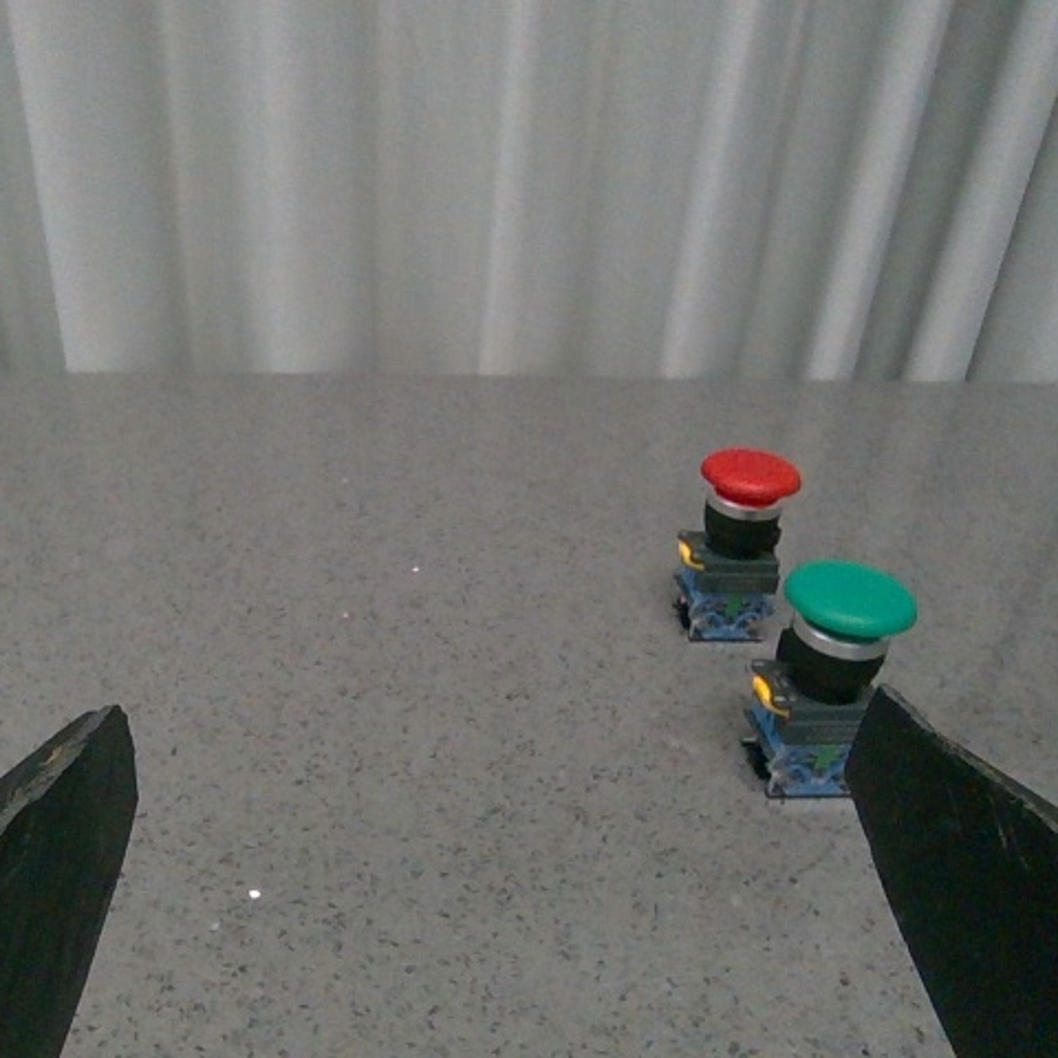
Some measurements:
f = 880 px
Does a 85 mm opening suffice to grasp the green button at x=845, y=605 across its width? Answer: yes
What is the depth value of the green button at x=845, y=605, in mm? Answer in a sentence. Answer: Relative to the camera, the green button at x=845, y=605 sits at a depth of 268 mm.
